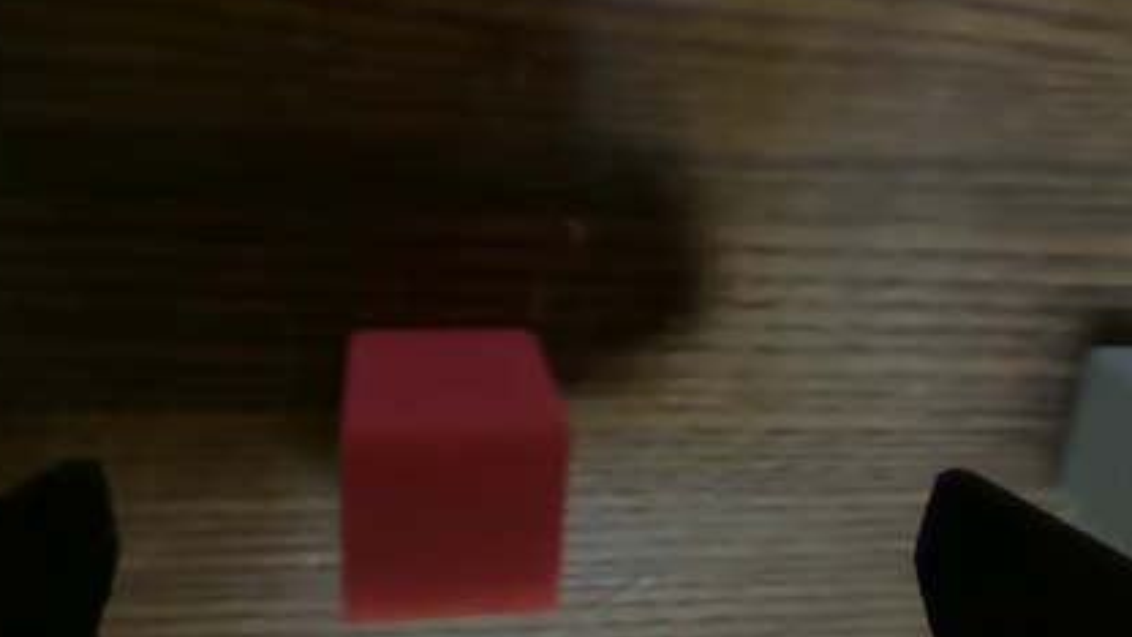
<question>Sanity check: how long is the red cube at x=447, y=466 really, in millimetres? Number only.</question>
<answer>36</answer>
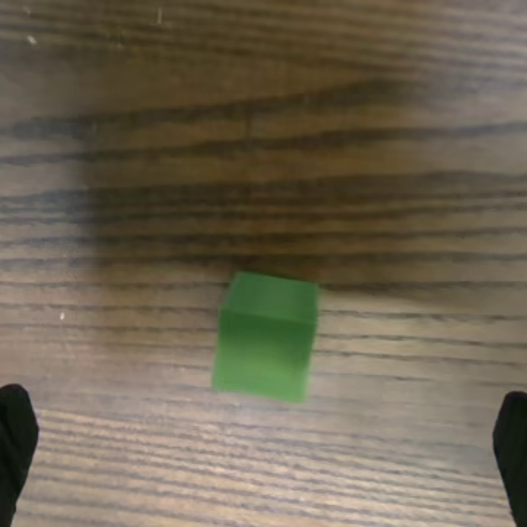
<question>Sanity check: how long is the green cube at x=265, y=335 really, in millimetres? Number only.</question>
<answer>34</answer>
